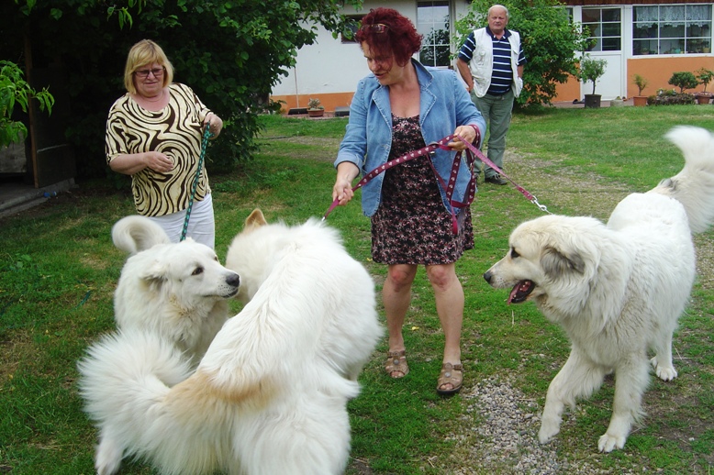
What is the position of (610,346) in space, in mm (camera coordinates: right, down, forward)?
(1330, 570, 3158)

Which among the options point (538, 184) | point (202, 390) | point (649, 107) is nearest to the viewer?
point (202, 390)

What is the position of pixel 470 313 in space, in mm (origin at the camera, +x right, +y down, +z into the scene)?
(903, 603, 4801)

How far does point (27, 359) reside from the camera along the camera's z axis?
13.8 feet

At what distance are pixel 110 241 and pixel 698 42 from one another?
21382 millimetres

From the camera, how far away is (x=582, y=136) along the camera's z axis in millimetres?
12914

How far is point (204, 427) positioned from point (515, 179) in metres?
7.82

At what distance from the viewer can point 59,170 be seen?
8883 millimetres

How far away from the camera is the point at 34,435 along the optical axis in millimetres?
3430

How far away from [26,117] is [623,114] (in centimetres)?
1404

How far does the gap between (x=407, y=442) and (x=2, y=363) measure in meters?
2.89

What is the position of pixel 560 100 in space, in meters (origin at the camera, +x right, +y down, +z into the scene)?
(6.82, -4.61, 20.23)

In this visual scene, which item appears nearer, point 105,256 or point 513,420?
point 513,420

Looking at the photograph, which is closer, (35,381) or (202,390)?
(202,390)

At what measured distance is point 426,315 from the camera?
190 inches

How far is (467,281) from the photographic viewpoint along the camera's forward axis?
5.40 m

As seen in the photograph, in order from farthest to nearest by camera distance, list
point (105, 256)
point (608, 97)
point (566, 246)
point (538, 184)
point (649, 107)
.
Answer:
point (608, 97) > point (649, 107) > point (538, 184) > point (105, 256) > point (566, 246)

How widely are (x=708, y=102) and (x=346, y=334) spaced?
1961cm

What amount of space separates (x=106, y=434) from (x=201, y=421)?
1.11 meters

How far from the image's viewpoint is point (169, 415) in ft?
7.27

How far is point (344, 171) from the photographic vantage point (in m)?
3.48

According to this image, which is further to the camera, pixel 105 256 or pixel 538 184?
pixel 538 184

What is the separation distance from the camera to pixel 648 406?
353 cm
